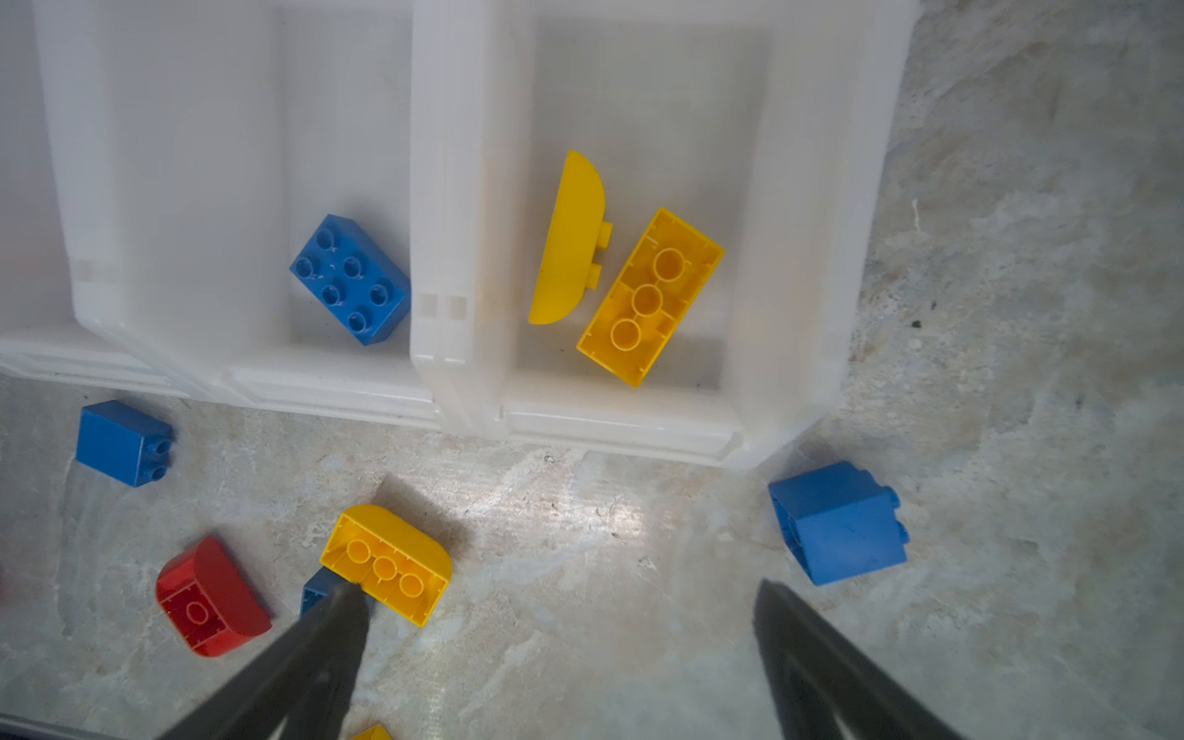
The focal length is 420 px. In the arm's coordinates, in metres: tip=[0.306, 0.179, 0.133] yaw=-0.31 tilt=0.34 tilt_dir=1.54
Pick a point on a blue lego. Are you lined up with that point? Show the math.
Blue lego: at (845, 535)
Going straight down, the gripper lands at: (595, 440)
Offset right in the picture ≈ 0.109 m
Offset up in the picture ≈ -0.026 m
Picture right, in the arm's axes = (cos(yaw), sin(yaw)) = (cos(-0.31), sin(-0.31)) = (0.952, -0.305)
Picture up, in the arm's axes = (-sin(yaw), cos(yaw)) = (0.305, 0.952)
Move = offset right × picture right + offset up × picture up = 0.109 × (0.952, -0.305) + (-0.026) × (0.305, 0.952) = (0.096, -0.058) m
Target = tip + move = (0.306, 0.179) + (0.096, -0.058) = (0.402, 0.121) m
Distance to move = √(0.096² + (-0.058)²) = 0.112 m
Lined up (within 0.02 m)? 0.112 ≥ 0.02, so no
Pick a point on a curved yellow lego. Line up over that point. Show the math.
Curved yellow lego: at (577, 235)
Going straight down, the gripper lands at: (595, 440)
Offset right in the picture ≈ -0.007 m
Offset up in the picture ≈ 0.089 m
Picture right, in the arm's axes = (cos(yaw), sin(yaw)) = (cos(-0.31), sin(-0.31)) = (0.952, -0.305)
Picture up, in the arm's axes = (-sin(yaw), cos(yaw)) = (0.305, 0.952)
Move = offset right × picture right + offset up × picture up = -0.007 × (0.952, -0.305) + 0.089 × (0.305, 0.952) = (0.020, 0.087) m
Target = tip + move = (0.306, 0.179) + (0.020, 0.087) = (0.326, 0.266) m
Distance to move = √(0.020² + 0.087²) = 0.089 m
Lined up before moving (within 0.02 m)? 0.089 ≥ 0.02, so no
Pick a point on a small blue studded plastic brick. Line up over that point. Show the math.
Small blue studded plastic brick: at (125, 440)
Going straight down, the gripper lands at: (595, 440)
Offset right in the picture ≈ -0.254 m
Offset up in the picture ≈ -0.006 m
Picture right, in the arm's axes = (cos(yaw), sin(yaw)) = (cos(-0.31), sin(-0.31)) = (0.952, -0.305)
Picture up, in the arm's axes = (-sin(yaw), cos(yaw)) = (0.305, 0.952)
Move = offset right × picture right + offset up × picture up = -0.254 × (0.952, -0.305) + (-0.006) × (0.305, 0.952) = (-0.244, 0.072) m
Target = tip + move = (0.306, 0.179) + (-0.244, 0.072) = (0.062, 0.251) m
Distance to move = √((-0.244)² + 0.072²) = 0.254 m
Lined up before moving (within 0.02 m)? 0.254 ≥ 0.02, so no
